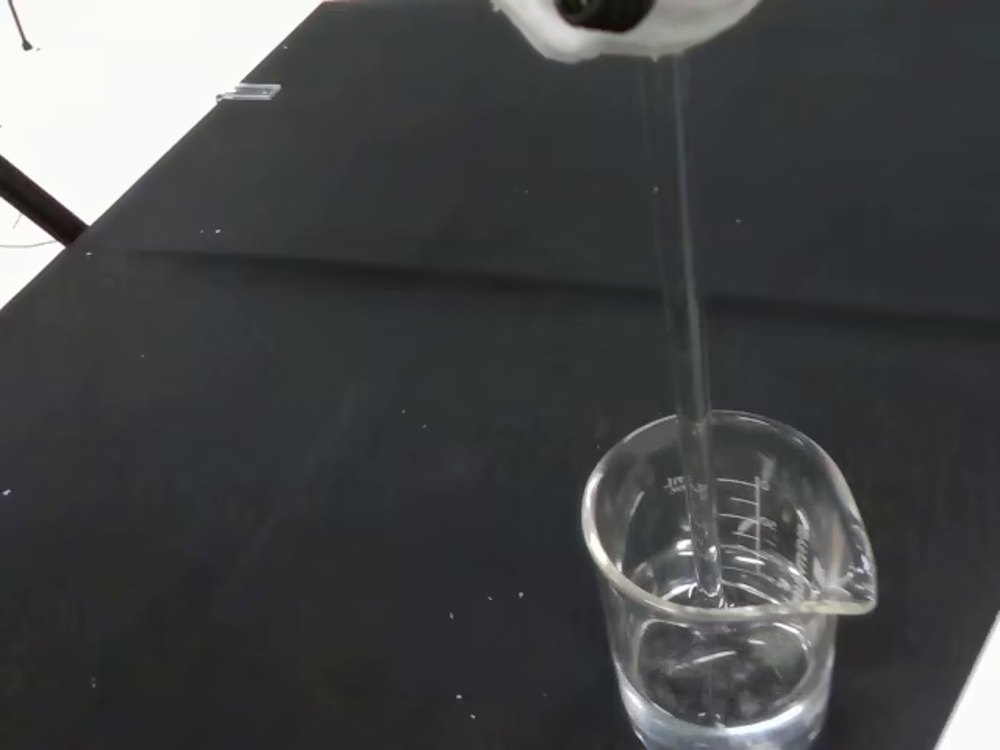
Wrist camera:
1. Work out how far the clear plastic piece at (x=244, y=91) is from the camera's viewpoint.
Its depth is about 27.4 in.
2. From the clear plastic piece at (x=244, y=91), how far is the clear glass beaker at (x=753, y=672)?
It comes to 23.1 in.
